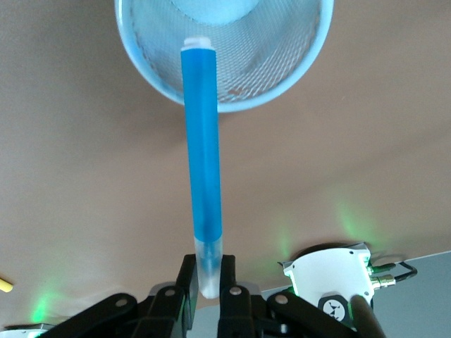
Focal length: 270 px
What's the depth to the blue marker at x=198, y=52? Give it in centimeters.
10.6 cm.
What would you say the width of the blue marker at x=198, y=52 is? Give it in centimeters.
1.4 cm.
